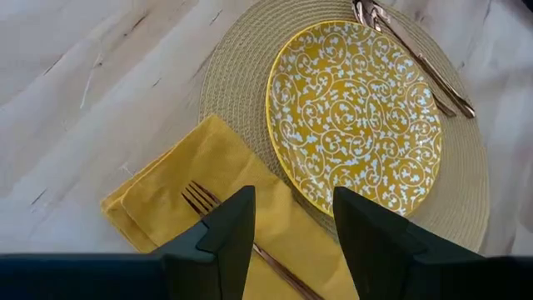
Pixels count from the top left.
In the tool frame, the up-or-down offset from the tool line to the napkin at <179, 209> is 59 mm down.
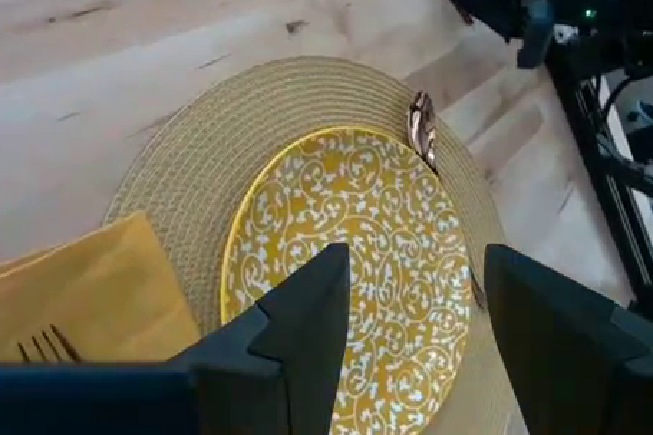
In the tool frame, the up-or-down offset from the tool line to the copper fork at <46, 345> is 78 mm down.
